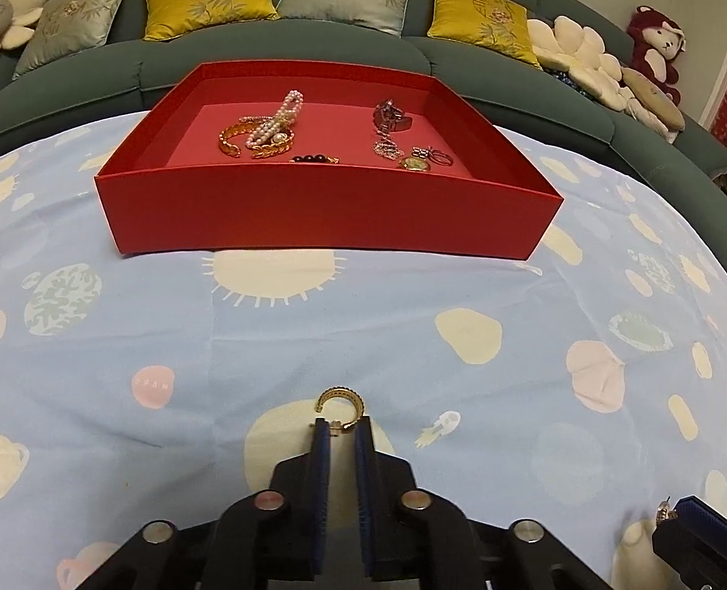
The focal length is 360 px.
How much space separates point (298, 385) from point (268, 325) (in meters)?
0.031

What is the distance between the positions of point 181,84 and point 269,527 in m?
0.304

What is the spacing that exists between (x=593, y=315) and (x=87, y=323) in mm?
278

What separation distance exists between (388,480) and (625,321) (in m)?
0.206

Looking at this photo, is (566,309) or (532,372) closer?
(532,372)

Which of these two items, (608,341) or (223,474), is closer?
(223,474)

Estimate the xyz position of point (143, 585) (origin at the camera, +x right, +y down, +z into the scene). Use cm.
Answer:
(-4.1, 5.3, 4.2)

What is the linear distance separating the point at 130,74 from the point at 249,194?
0.839 m

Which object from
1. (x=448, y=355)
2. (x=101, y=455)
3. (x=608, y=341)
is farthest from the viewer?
(x=608, y=341)

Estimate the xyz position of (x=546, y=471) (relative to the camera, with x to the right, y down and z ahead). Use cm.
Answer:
(7.7, 7.0, 12.3)

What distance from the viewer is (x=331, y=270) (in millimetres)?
175

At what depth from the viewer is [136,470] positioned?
0.098m

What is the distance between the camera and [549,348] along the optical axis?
0.168m

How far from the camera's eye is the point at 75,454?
94 mm

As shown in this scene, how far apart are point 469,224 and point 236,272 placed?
121 mm

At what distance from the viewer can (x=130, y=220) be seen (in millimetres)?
147

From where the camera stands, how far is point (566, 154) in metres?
0.401

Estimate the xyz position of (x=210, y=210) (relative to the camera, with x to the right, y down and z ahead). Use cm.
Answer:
(-7.0, -4.1, 15.5)

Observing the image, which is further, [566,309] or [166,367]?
[566,309]

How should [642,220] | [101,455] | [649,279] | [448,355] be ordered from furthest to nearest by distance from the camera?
[642,220]
[649,279]
[448,355]
[101,455]

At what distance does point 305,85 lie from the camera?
319mm

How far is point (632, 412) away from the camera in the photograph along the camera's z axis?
15.0 cm

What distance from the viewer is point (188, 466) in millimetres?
104
